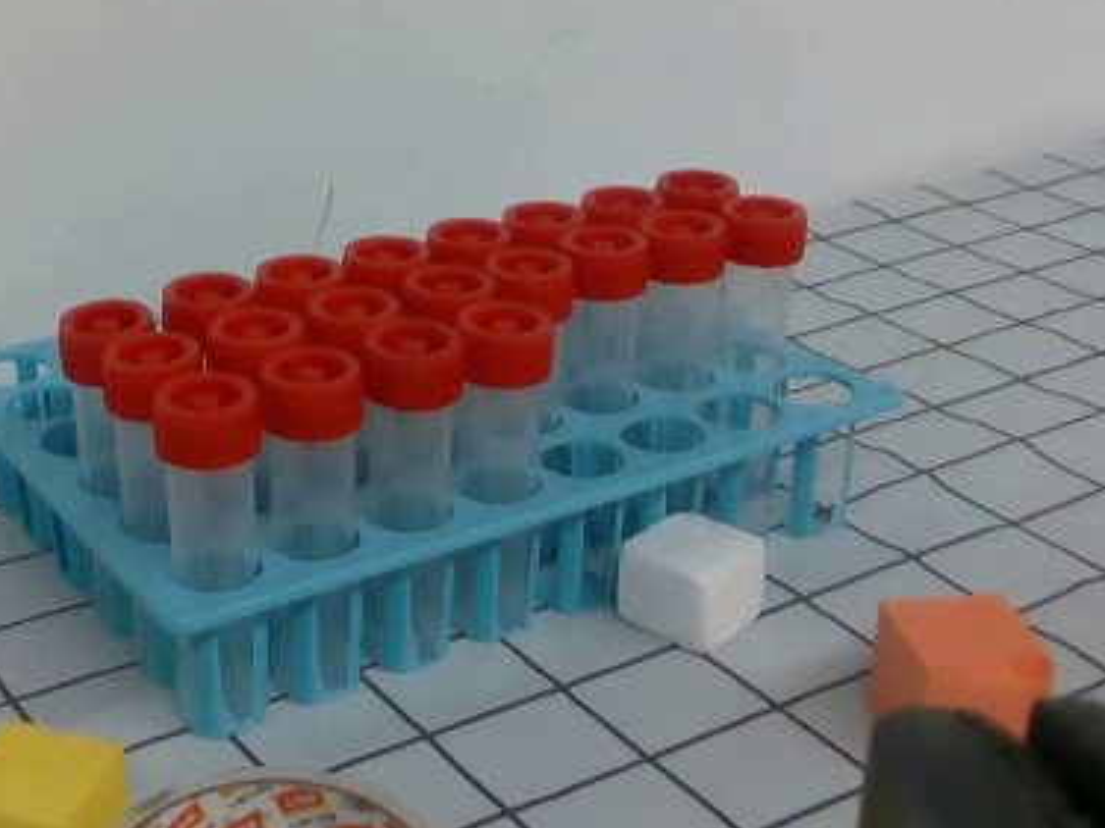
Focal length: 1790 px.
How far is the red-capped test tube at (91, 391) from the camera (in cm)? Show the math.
Actual size ≈ 5.2 cm
Opposite edges: (77, 457), (111, 299)
Size in pixels = √((111 - 77)² + (457 - 299)²) = 162 px
Distance = focal length · actual size / size in pixels = 1790 · 5.2 / 162 = 57.5 cm
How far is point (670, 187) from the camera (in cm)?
67.3
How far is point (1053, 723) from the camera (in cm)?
11.0
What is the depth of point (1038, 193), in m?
1.019
